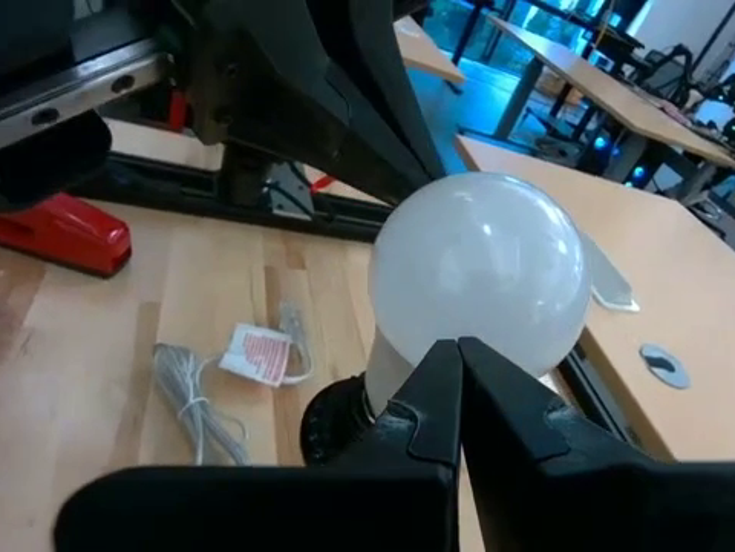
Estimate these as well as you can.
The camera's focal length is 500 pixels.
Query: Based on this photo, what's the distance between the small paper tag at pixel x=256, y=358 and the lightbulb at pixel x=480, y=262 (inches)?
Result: 13.8 inches
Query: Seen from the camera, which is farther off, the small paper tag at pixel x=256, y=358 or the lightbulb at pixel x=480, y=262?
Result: the small paper tag
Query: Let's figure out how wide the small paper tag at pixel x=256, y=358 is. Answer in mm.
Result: 52 millimeters
